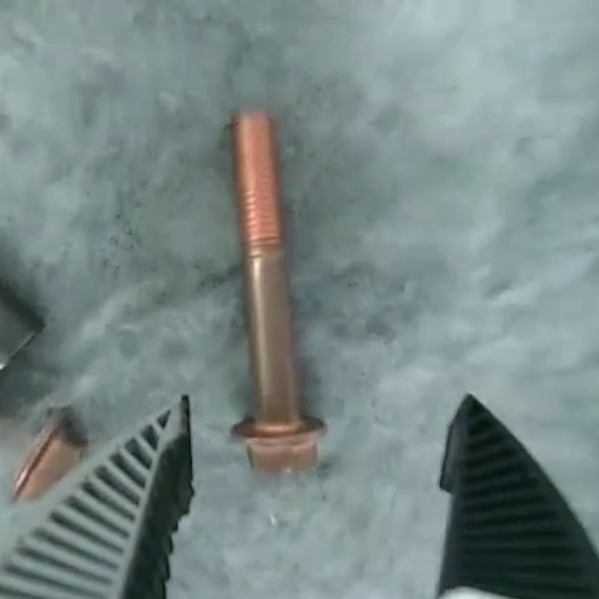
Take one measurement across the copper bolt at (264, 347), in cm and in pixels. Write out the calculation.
Real size: about 6.8 cm
Edges: (230, 138), (285, 469)
Size in the image = sqrt((285 - 230)^2 + (469 - 138)^2) = 336 px
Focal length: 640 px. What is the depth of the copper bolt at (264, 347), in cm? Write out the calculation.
Depth = focal length * real size / size in the image = 640 * 6.8 / 336 = 13.0 cm
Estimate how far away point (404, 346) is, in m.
0.139
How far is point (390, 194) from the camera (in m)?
0.133
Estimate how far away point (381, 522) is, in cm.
14.7
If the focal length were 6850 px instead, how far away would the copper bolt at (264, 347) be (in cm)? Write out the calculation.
Depth = focal length * real size / size in the image = 6850 * 6.8 / 336 = 138.6 cm
